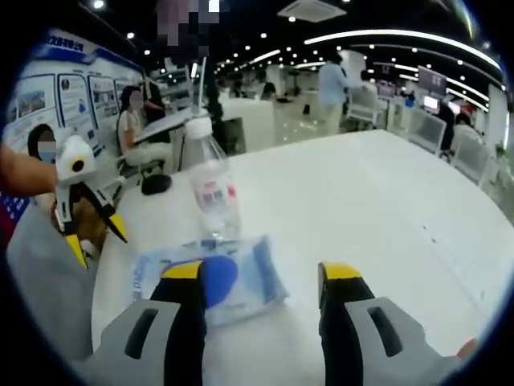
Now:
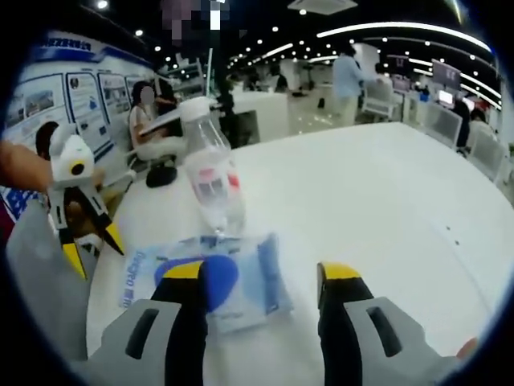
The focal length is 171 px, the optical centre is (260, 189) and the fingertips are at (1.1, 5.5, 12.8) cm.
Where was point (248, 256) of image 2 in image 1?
[245, 256]
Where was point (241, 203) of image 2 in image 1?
[237, 210]
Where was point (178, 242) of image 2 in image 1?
[180, 246]
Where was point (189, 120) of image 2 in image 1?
[196, 138]
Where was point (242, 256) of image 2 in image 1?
[239, 256]
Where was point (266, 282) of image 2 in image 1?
[263, 278]
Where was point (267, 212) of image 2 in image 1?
[259, 217]
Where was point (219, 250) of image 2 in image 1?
[218, 251]
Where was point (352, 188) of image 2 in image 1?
[336, 196]
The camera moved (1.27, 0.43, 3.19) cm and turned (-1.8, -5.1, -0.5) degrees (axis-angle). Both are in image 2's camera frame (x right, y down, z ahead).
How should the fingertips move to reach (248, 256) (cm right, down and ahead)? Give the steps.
Match in image 1: (245, 256)
Lens distortion: too large to triangulate
Estimated depth ≈ 18.1 cm
Right of the camera ≈ -1.4 cm
Down from the camera ≈ 7.4 cm
Offset = (right, down, depth) − fingertips = (-1.4, 7.4, 18.1) − (1.1, 5.5, 12.8) = (-2.5, 1.9, 5.3) cm
Between the fingers? no
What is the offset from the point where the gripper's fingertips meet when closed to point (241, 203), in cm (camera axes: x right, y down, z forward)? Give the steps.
Match in image 1: (237, 210)
Lens distortion: small
With the camera's turn undone = (237, 210) rotated by (1.8, 5.1, 0.5) degrees = (252, 204)
Parallax in x = 252 − 241 = 11 px
Pixels from centre = 252 − 260 = -8 px
Depth = (focal length × move right − pixels from centre × move ahead) / parallax = (171 × 1.27 − (-8) × 3.19) / 11 = (217.17 − (-25.52)) / 11 = 242.69 / 11 = 22.1 cm
Right of the camera = (x − centre x) × depth / focal length = (241 − 260) × 22.1 / 171 = -2.5 cm
Down from the camera = (y − centre y) × depth / focal length = (203 − 189) × 22.1 / 171 = 1.8 cm
Offset = (right, down, depth) − fingertips = (-2.5, 1.8, 22.1) − (1.1, 5.5, 12.8) = (-3.6, -3.7, 9.3) cm
Between the fingers? no
